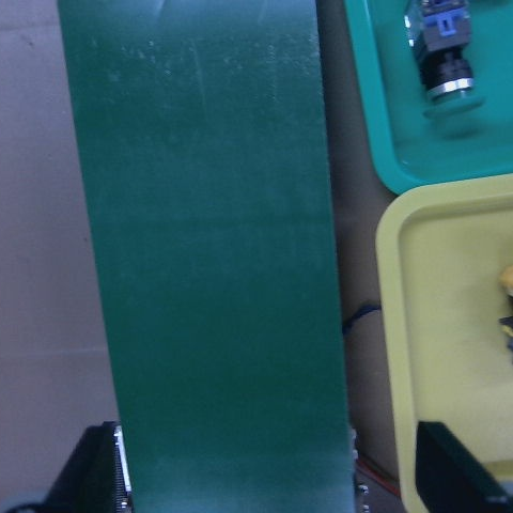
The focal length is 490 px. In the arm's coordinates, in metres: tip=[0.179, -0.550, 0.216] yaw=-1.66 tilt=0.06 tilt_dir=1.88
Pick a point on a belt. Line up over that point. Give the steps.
Belt: pixel (201, 268)
Spot straight below the gripper: (259, 321)
Offset right in the picture ~ -0.036 m
Offset up in the picture ~ 0.034 m
Picture right, in the arm's axes = (cos(yaw), sin(yaw)) = (cos(-1.66), sin(-1.66)) = (-0.089, -0.996)
Picture up, in the arm's axes = (-sin(yaw), cos(yaw)) = (0.996, -0.089)
Move = offset right * picture right + offset up * picture up = -0.036 * (-0.089, -0.996) + 0.034 * (0.996, -0.089) = (0.037, 0.033) m
Goal = tip + move = (0.179, -0.550) + (0.037, 0.033) = (0.216, -0.517) m
Length of the move = sqrt(0.037**2 + 0.033**2) = 0.050 m
Lined up before moving (within 0.02 m)? 0.050 >= 0.02, so no
